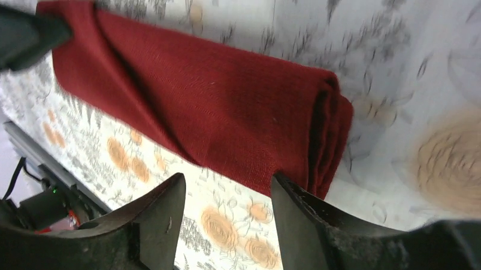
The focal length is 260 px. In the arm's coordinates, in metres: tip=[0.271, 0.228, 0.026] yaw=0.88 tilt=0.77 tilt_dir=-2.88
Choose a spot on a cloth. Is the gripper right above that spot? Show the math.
Cloth: at (248, 112)
Where the gripper would land: (237, 171)
Offset right in the picture ≈ 0.008 m
Offset up in the picture ≈ 0.039 m
Picture right, in the arm's axes = (cos(yaw), sin(yaw)) = (cos(0.88), sin(0.88)) = (0.637, 0.771)
Picture up, in the arm's axes = (-sin(yaw), cos(yaw)) = (-0.771, 0.637)
Move = offset right · picture right + offset up · picture up = 0.008 · (0.637, 0.771) + 0.039 · (-0.771, 0.637) = (-0.025, 0.031) m
Target = tip + move = (0.271, 0.228) + (-0.025, 0.031) = (0.246, 0.259) m
Length of the move = √((-0.025)² + 0.031²) = 0.040 m
Lined up (within 0.02 m)? 0.040 ≥ 0.02, so no
